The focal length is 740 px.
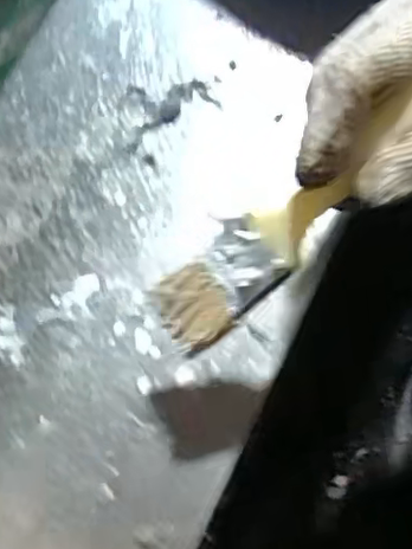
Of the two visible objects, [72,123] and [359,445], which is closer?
[72,123]

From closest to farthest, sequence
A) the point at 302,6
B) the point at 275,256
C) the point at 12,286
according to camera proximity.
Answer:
the point at 275,256, the point at 12,286, the point at 302,6

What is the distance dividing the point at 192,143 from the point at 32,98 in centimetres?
10.1

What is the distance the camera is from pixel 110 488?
14.89 inches

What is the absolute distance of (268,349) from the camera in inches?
15.17

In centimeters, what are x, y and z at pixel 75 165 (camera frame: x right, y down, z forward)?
(-7.4, -6.2, 42.7)

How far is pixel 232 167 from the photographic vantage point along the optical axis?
41.6 centimetres

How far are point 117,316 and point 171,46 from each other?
0.537 ft

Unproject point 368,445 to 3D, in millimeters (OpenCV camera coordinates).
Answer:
(134, 141, 599)

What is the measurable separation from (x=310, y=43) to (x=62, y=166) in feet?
0.76

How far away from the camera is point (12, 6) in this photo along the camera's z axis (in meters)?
0.48

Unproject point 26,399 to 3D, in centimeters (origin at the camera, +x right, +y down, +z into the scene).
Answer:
(-9.3, 6.5, 39.4)

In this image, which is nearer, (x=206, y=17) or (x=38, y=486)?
(x=38, y=486)

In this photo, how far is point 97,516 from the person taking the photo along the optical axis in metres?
0.38

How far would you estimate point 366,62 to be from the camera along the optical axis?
274 millimetres

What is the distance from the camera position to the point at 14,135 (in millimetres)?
442

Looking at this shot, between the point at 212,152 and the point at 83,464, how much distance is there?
183 mm

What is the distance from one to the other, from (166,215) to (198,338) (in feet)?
0.34

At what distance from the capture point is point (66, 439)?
385 millimetres

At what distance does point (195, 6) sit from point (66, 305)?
0.649 feet

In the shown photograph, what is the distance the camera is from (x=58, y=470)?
0.38 meters

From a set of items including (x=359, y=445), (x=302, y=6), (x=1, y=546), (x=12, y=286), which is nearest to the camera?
(x=1, y=546)

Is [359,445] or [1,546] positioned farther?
[359,445]
